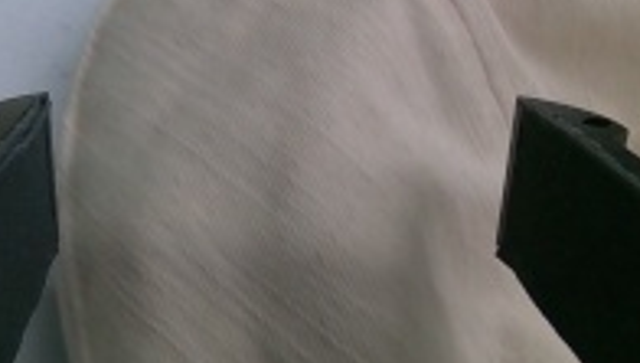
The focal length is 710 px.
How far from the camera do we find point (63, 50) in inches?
6.11

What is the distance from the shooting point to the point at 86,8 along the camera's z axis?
0.537ft

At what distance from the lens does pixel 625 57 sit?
0.647 feet

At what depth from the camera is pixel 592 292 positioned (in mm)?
92

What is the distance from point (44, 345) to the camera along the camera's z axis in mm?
124

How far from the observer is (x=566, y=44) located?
19.2 cm

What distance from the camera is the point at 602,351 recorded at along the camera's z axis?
0.295ft
